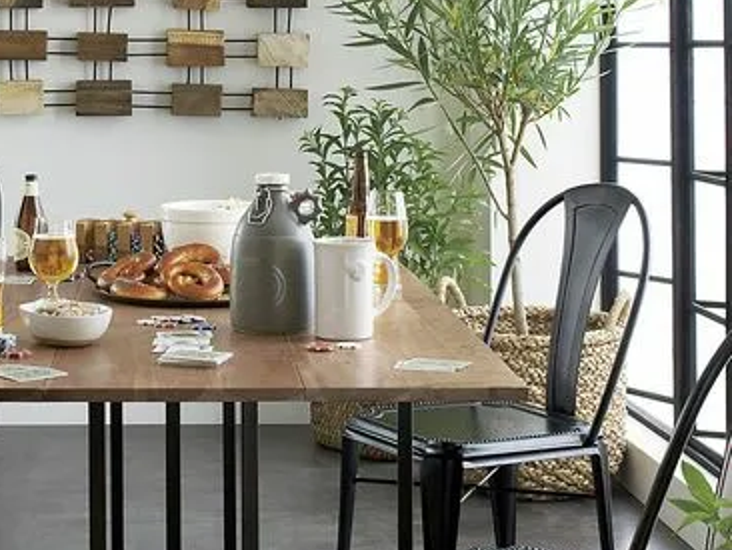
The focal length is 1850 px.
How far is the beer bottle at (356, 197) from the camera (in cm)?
348.2
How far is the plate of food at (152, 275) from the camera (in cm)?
367.8
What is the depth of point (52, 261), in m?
3.293
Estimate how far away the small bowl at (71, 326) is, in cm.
310.9
